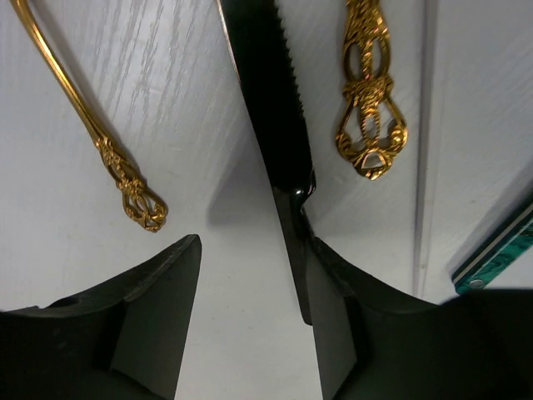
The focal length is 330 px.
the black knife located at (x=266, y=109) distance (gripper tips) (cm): 6.2
